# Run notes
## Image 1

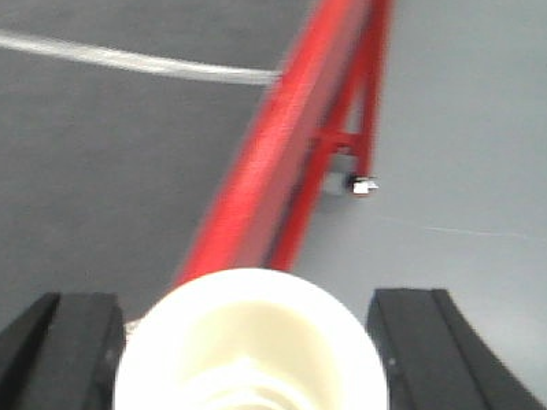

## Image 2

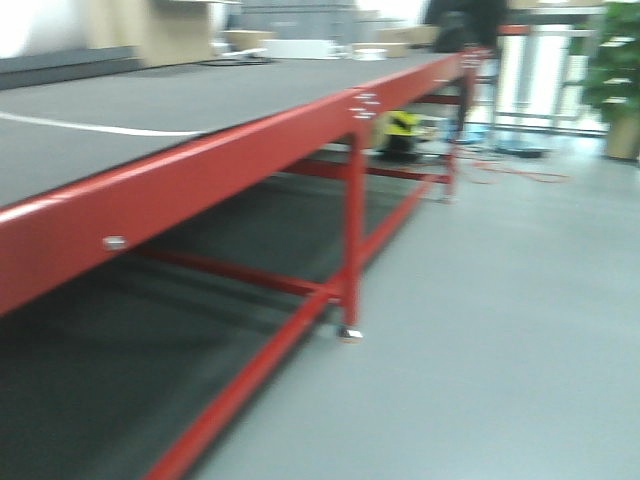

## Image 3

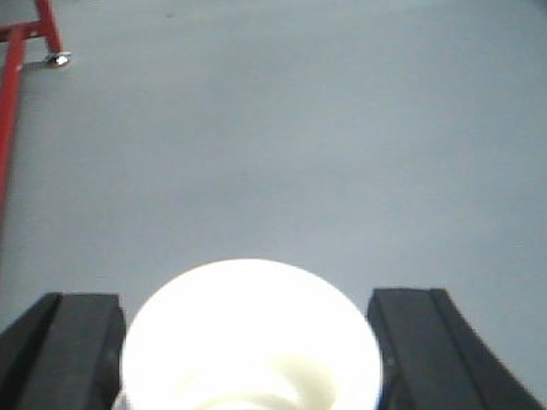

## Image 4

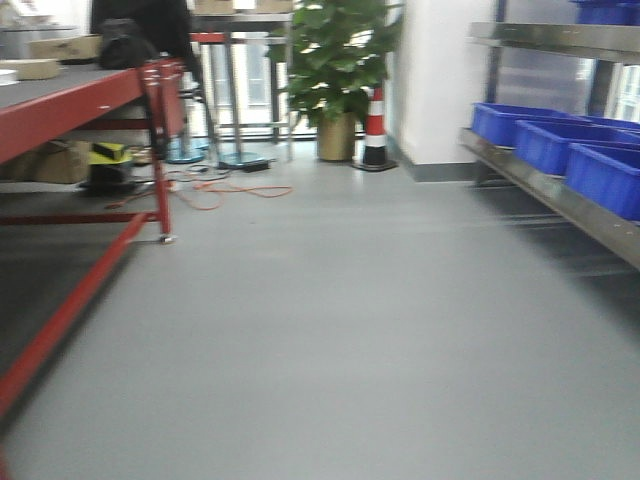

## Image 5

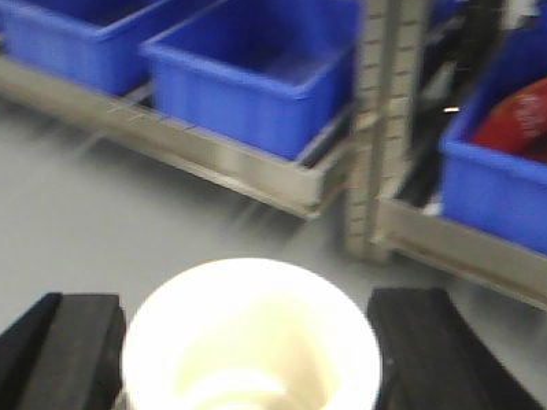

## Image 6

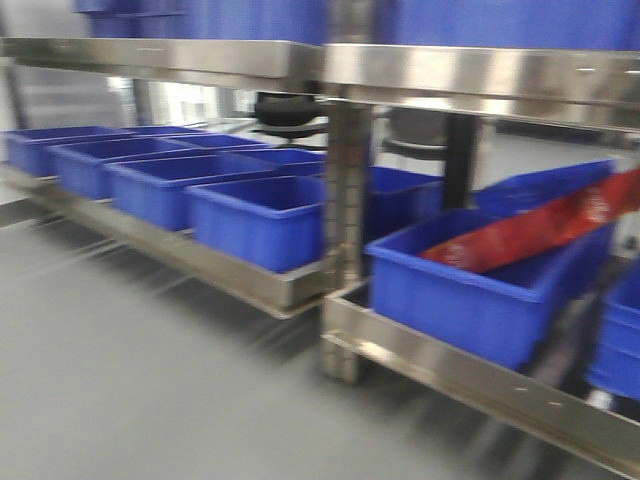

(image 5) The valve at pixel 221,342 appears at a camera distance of 5 inches.
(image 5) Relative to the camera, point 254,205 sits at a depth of 67 inches.
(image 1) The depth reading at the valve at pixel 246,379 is 5 inches.
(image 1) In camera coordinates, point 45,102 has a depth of 28 inches.
